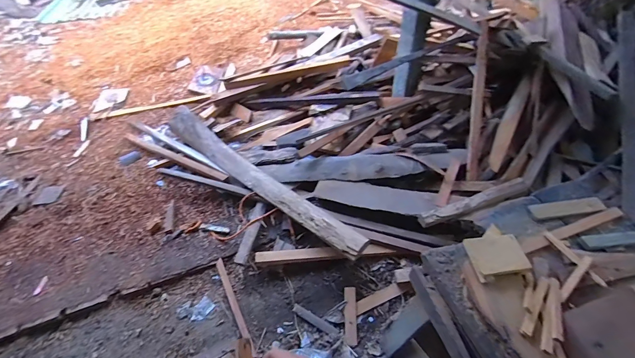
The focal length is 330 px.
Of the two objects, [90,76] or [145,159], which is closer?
[145,159]

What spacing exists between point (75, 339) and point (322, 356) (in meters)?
1.014

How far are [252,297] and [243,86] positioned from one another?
1.338 meters

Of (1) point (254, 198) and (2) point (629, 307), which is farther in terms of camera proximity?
(1) point (254, 198)

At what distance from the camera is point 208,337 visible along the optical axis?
134.4cm

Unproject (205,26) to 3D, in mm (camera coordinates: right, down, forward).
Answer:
(-862, -1180, 2529)

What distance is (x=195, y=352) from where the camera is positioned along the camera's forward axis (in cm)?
132.5

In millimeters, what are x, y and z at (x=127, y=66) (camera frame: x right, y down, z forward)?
(-1370, -808, 2359)

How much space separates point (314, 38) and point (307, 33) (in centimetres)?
7.3

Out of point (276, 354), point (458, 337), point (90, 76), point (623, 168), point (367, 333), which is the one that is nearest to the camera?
point (276, 354)

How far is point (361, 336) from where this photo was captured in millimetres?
1347

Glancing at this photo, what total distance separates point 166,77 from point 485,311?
2.334 metres

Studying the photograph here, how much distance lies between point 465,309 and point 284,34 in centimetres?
216.7

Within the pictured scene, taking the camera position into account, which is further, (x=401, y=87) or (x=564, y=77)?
(x=401, y=87)

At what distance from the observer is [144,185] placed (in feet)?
5.939

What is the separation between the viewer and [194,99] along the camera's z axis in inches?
82.11

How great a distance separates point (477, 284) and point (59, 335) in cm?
159.6

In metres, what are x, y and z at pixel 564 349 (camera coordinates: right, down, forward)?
(0.533, 0.367, 0.704)

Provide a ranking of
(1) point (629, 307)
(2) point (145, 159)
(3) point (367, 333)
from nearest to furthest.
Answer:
1. (1) point (629, 307)
2. (3) point (367, 333)
3. (2) point (145, 159)

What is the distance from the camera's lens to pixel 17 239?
63.37 inches

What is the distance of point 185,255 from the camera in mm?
1547

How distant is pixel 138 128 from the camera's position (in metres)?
2.002

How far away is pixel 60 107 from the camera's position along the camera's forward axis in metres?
2.180
